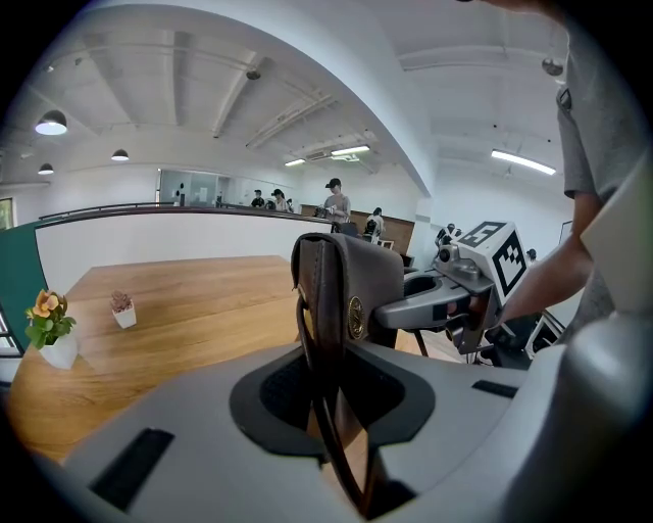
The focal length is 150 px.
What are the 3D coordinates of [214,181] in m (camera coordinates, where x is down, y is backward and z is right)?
(-3.314, -5.097, -4.586)

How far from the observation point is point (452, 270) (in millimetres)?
162

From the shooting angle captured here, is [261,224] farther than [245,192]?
No

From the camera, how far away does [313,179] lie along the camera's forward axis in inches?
230.54

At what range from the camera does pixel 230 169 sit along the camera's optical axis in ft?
15.75

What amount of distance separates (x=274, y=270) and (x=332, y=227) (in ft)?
2.23

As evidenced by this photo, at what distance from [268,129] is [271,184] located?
96.97 inches

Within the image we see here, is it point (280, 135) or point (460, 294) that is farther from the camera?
point (280, 135)

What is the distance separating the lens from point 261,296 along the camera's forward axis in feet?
1.59

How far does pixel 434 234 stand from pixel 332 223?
3714mm

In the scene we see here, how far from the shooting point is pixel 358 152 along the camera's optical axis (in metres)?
3.93

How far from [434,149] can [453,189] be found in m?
1.13

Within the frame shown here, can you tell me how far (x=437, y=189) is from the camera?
3.32m

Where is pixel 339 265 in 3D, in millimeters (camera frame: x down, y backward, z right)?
(2, -91, 8)

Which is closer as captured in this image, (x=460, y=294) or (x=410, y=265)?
(x=460, y=294)

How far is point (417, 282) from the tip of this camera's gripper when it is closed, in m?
0.14

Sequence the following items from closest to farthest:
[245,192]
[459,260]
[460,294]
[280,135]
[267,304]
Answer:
[460,294]
[459,260]
[267,304]
[280,135]
[245,192]

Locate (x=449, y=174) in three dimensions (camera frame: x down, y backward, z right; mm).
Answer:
(-2268, -3035, 3175)

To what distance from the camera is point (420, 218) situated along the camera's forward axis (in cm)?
375.0

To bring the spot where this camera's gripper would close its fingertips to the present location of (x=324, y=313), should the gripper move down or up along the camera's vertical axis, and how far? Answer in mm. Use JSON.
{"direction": "up", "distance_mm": 23}

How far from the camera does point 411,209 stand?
4.02 metres

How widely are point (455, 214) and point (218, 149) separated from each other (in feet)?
25.62

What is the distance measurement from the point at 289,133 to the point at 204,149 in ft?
10.34

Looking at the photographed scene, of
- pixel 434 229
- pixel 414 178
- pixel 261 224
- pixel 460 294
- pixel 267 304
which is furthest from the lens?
pixel 434 229

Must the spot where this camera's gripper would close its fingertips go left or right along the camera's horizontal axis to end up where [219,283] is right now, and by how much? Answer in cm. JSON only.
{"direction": "left", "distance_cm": 39.7}

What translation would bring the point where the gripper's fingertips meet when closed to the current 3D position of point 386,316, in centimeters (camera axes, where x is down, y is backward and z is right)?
(-0.2, -2.6, 4.8)

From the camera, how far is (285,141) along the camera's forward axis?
4525mm
